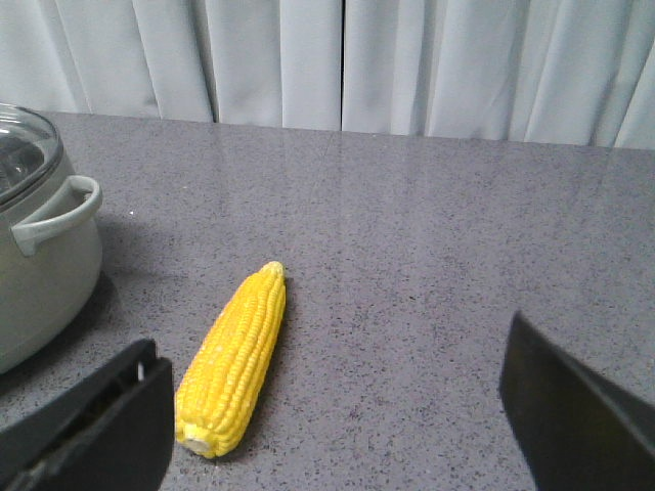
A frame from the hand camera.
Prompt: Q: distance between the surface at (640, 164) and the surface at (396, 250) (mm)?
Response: Around 390 mm.

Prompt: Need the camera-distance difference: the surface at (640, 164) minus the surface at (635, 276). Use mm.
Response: My estimate is 188 mm.

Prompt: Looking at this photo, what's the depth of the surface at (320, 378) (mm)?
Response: That's 383 mm.

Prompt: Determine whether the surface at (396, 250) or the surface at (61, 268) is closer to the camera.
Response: Closer: the surface at (61, 268)

